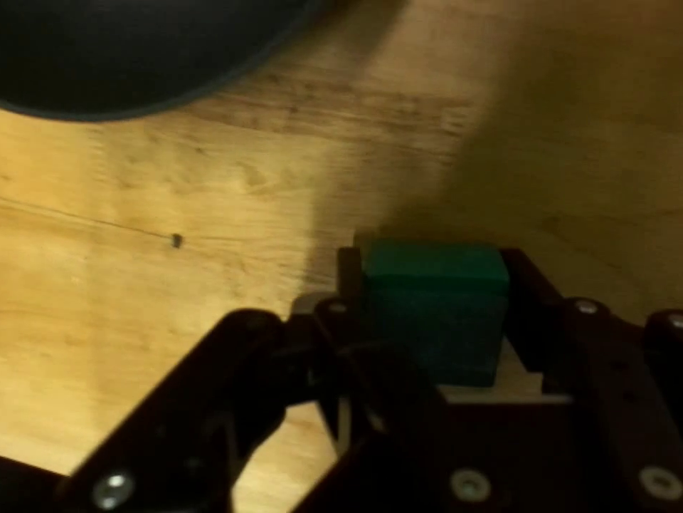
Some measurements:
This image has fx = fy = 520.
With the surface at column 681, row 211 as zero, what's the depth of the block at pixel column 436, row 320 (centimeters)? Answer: -2.3cm
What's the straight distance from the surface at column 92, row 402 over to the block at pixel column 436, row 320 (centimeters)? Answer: 19.4cm
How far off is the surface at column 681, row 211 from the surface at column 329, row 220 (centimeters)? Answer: 12.2cm
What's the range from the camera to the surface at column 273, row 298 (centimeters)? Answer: 21.9cm
